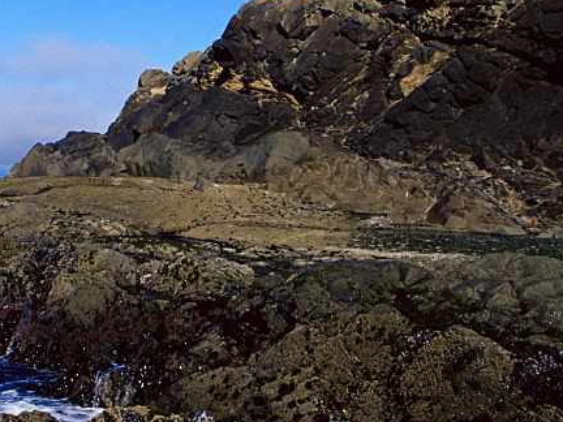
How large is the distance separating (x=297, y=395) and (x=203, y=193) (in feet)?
52.8

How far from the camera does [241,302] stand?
486 inches

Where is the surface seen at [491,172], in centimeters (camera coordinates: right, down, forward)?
(749, -147, 2753)

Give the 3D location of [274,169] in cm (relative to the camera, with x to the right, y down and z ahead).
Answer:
(-37, -162, 2766)

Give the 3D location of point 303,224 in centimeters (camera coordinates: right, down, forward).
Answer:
(54, 38, 2114)

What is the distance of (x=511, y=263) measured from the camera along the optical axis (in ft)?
43.3

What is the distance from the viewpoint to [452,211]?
24.7m

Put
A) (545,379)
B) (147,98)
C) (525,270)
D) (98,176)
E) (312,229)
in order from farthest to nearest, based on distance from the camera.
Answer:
(147,98)
(98,176)
(312,229)
(525,270)
(545,379)

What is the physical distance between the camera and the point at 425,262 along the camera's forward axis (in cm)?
1420

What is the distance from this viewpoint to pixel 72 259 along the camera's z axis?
46.5 feet

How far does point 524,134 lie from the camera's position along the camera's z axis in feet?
92.1

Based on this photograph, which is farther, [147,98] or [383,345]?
[147,98]

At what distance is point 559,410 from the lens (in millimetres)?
8932

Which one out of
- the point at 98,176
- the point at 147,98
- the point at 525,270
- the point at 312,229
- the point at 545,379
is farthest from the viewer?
the point at 147,98

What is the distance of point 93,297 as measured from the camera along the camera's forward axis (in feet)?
42.2

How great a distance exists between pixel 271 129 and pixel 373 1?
8.48 metres

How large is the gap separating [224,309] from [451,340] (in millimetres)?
3873

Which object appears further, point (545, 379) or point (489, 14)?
point (489, 14)

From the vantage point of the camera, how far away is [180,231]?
19925 mm

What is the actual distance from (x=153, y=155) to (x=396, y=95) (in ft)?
36.2

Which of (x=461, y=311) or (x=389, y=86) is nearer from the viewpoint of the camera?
(x=461, y=311)

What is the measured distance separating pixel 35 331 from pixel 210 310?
3527 millimetres

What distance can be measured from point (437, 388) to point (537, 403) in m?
1.16
